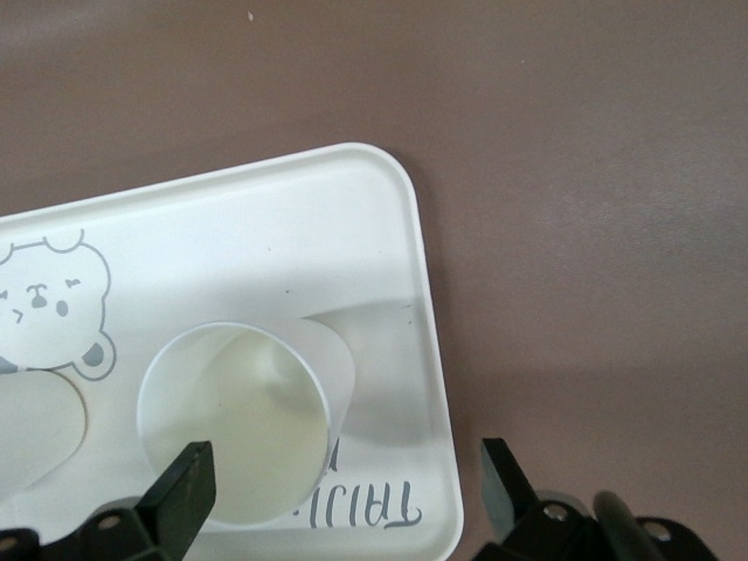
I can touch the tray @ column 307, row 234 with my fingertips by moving 2.5 cm left, 7.6 cm up and 8.6 cm forward.
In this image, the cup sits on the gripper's left.
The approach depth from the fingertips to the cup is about 7.9 cm.
